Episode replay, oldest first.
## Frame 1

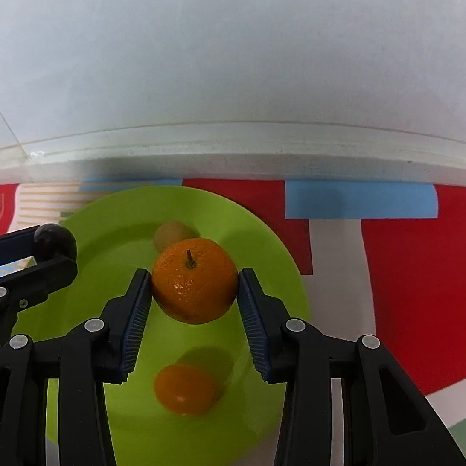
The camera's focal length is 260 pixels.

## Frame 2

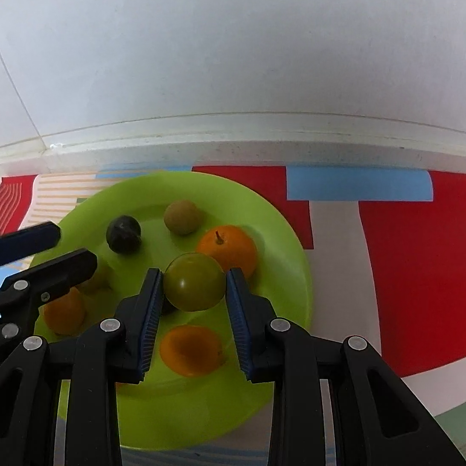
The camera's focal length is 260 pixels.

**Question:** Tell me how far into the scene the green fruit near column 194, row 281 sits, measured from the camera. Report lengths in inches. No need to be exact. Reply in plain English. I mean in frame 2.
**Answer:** That's 4 inches.

